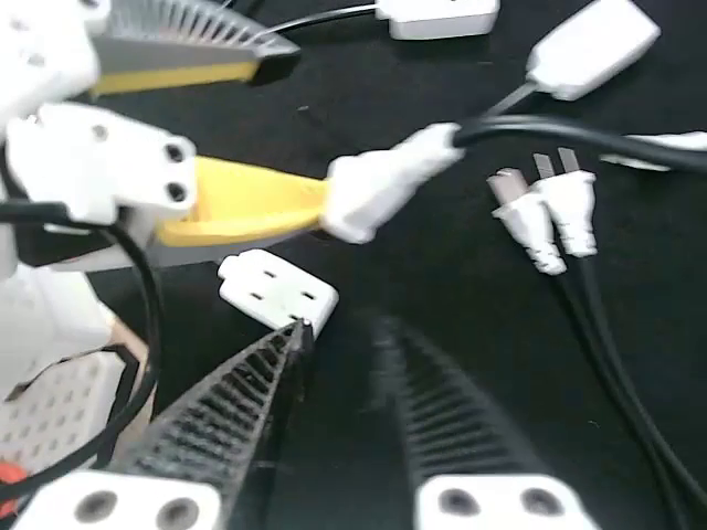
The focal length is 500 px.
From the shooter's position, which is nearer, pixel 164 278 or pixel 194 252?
pixel 194 252

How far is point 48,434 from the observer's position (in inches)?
8.79

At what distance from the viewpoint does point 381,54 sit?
262mm

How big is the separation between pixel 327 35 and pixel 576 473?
24.6cm

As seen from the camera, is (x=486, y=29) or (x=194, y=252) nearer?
(x=194, y=252)

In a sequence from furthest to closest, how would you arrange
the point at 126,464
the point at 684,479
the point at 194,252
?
the point at 684,479 > the point at 194,252 > the point at 126,464

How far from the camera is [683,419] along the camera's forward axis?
0.732 ft

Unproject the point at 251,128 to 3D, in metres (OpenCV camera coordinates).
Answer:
(-0.059, -0.071, 0.260)

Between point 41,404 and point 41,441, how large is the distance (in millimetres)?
16

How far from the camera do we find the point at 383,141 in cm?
25.4

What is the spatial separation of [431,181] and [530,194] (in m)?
0.048

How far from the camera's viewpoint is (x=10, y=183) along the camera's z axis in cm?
9.4

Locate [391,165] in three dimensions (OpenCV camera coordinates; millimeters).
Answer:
(6, -23, 115)

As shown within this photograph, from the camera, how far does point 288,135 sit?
0.258 m

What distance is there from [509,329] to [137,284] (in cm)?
18.3

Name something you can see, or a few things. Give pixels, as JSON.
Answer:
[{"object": "thick black cable", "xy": [376, 188]}]

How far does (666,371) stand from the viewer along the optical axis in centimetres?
22.7

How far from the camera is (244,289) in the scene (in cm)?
23.8
